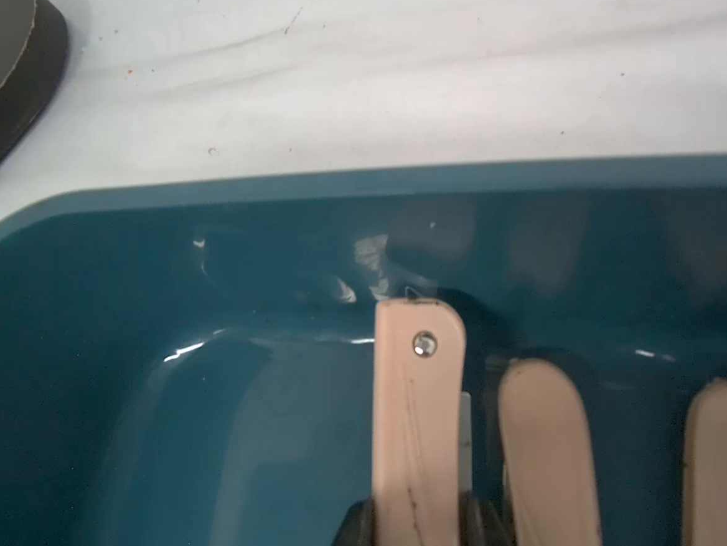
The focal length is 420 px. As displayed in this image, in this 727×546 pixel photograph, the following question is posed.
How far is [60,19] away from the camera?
0.268 meters

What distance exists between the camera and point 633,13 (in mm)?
146

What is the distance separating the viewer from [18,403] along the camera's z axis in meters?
0.130

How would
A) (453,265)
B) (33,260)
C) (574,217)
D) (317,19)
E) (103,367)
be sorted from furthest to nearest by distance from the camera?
(317,19), (103,367), (33,260), (453,265), (574,217)

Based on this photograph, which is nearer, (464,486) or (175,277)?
(464,486)

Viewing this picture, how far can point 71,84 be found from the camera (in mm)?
252

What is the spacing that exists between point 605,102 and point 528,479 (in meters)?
0.120

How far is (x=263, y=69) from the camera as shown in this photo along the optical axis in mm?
204

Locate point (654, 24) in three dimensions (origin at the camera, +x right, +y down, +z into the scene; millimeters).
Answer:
(106, -84, 141)

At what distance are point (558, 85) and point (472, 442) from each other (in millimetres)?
120

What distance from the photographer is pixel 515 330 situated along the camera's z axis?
0.111 meters

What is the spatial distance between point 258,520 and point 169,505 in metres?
0.032

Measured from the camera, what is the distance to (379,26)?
0.618 feet

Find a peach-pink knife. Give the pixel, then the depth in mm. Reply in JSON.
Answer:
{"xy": [414, 416], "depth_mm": 96}

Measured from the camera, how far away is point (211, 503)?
5.30 inches

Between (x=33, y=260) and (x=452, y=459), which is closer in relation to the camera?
(x=452, y=459)

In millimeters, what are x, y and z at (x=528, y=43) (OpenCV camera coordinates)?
(65, -83, 157)

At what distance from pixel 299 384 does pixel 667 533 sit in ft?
0.350
